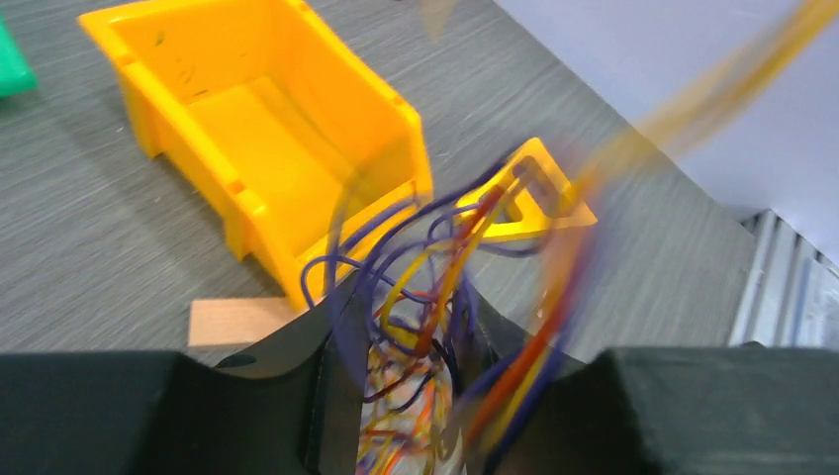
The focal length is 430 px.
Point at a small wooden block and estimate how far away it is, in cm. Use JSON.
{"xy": [232, 322], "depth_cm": 23.5}
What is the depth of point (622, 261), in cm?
38.1
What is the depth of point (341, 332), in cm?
9.1
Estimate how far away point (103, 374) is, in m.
0.033
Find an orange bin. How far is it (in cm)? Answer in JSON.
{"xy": [257, 103], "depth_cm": 31.7}
